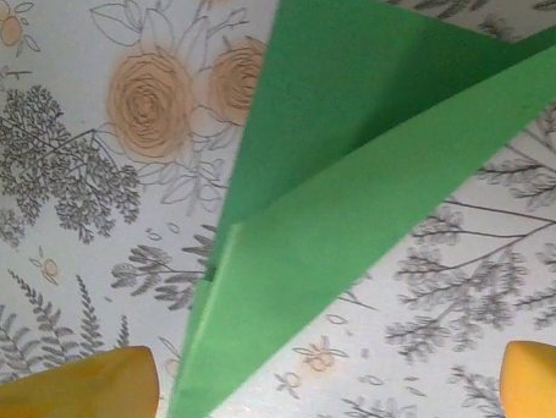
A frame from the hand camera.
Between the surface at (29, 183) and the surface at (452, 109), which is at greater depth?
the surface at (29, 183)
I want to know how far the surface at (117, 53) is from the surface at (29, 183).
around 76 mm
What's the spatial distance between the surface at (427, 69) and the surface at (507, 292)?
around 69 mm
